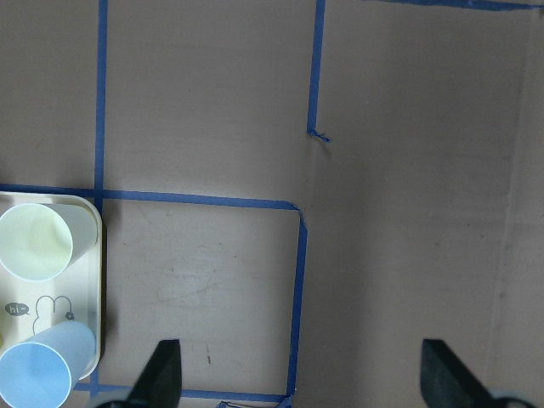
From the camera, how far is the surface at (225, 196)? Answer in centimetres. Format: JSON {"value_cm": 46.0}
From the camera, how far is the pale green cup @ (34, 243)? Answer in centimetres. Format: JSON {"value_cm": 44.5}
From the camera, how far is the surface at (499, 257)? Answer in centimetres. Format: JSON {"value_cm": 47.1}
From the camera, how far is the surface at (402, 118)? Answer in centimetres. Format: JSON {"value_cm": 45.2}
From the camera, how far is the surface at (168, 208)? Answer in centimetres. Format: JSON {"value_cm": 46.1}
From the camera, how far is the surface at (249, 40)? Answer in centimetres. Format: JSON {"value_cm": 44.2}
